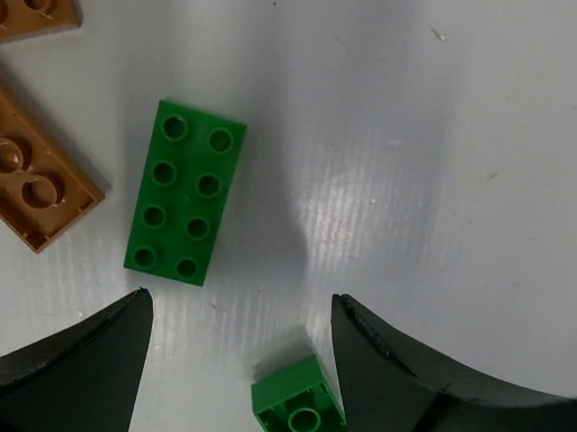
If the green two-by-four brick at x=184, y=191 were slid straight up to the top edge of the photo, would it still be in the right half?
no
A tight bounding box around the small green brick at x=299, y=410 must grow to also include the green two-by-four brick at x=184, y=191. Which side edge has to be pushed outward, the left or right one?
left
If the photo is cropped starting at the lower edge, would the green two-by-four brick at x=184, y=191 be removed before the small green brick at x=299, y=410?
no
